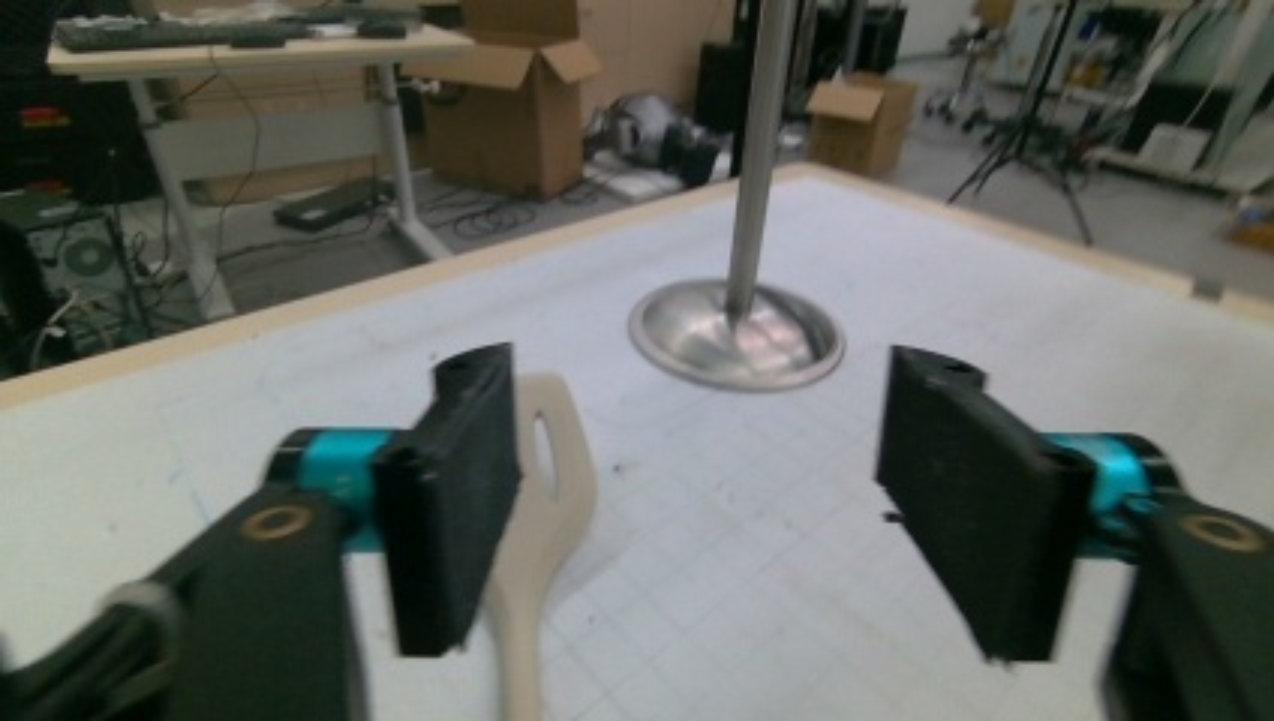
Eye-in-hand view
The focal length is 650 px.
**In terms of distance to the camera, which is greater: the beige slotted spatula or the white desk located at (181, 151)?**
white desk

